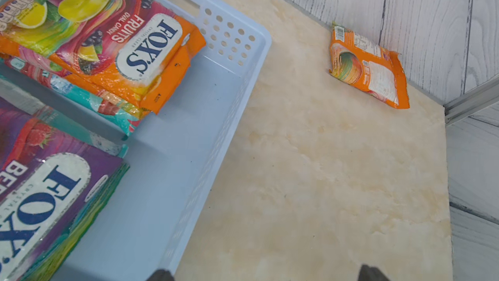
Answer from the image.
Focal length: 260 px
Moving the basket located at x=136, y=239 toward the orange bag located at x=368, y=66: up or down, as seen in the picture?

Up

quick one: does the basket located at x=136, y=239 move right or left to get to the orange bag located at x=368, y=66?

Right

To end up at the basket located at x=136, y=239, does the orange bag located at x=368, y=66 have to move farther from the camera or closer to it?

Closer

